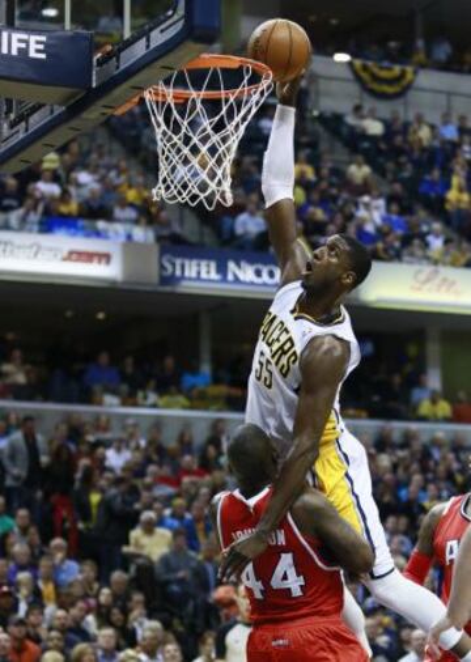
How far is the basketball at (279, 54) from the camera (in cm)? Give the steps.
Edges: (280, 18), (280, 83)
Real span ≈ 29.7 cm
Span in the image = 83 − 18 = 65 px
Focal length ≈ 1600 px
Depth = focal length × real span / span in the image = 1600 × 29.7 / 65 = 731.1 cm
